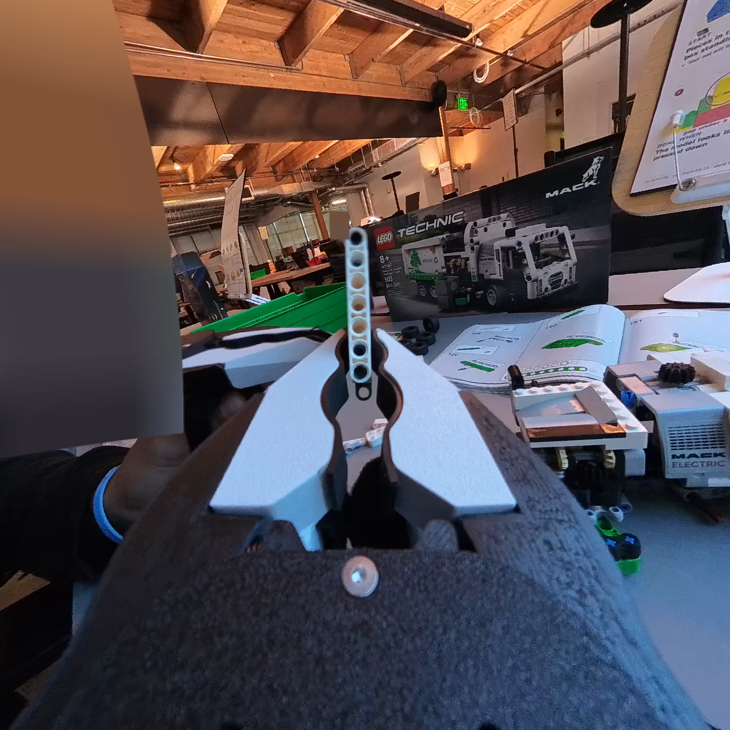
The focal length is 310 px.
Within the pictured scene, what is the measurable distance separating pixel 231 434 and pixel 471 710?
69 millimetres

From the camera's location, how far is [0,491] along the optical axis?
22.6cm

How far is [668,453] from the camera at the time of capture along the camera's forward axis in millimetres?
142

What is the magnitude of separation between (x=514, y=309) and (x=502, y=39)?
7.12 metres

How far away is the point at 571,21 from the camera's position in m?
4.98

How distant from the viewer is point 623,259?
114.1 centimetres

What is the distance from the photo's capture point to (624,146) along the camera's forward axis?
0.37m

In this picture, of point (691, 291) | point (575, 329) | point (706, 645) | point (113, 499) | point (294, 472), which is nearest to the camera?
point (294, 472)

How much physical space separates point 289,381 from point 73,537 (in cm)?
24.1

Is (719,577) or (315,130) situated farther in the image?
(315,130)

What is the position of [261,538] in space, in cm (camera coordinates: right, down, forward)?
(-2.0, 3.4, 6.0)

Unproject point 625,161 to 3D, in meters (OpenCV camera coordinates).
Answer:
(0.309, -0.242, 0.364)

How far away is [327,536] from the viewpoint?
0.18m

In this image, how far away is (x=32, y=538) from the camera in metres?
0.22

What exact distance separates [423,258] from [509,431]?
0.51 m

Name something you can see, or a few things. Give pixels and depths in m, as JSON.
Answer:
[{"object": "white holed beam", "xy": [358, 304], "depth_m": 0.111}, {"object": "tabletop", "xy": [671, 616], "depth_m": 0.127}, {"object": "half-built truck", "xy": [616, 426], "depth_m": 0.147}]

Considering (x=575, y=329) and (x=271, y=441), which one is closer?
(x=271, y=441)

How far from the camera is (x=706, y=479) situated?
0.462 ft
